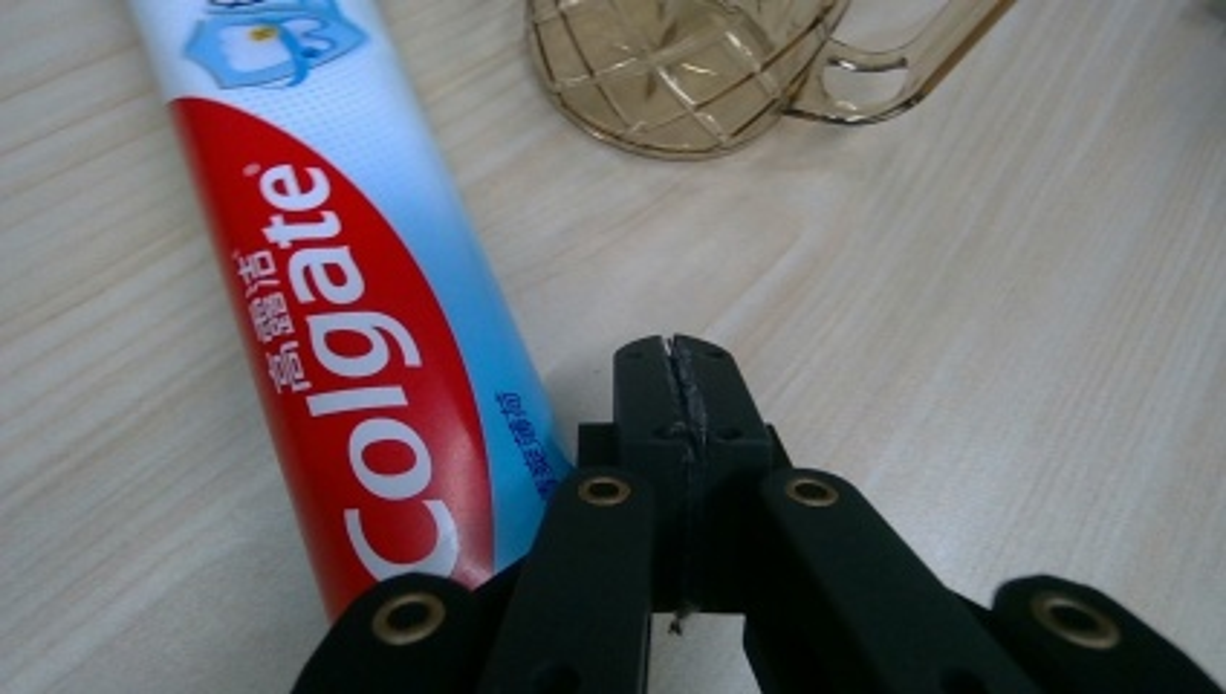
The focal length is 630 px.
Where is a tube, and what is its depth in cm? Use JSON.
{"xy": [339, 310], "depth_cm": 9.6}
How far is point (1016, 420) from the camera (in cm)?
13.6
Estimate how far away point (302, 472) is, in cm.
9.1
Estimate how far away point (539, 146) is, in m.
0.15
